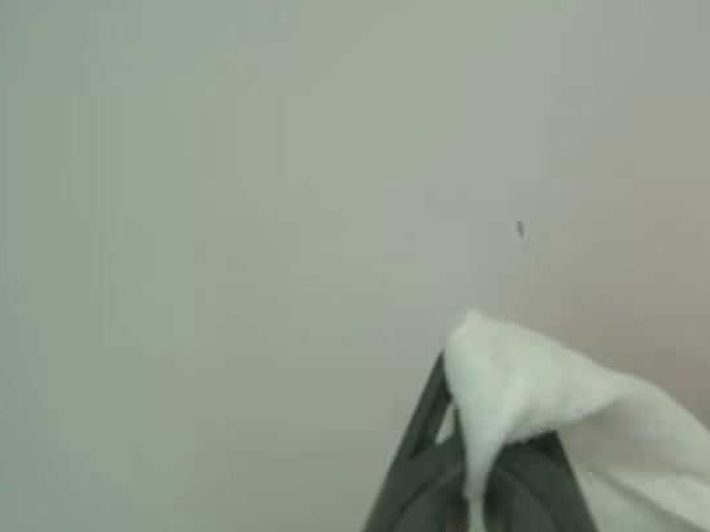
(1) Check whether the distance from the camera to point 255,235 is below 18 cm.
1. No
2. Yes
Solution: 1.
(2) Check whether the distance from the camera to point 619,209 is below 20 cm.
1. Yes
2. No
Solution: 2.
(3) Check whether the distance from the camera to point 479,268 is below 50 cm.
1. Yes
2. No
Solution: 1.
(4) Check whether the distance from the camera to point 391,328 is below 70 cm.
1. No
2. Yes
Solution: 2.
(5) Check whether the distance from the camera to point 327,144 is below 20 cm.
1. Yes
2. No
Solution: 2.
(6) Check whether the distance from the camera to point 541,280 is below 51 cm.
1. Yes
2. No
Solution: 1.
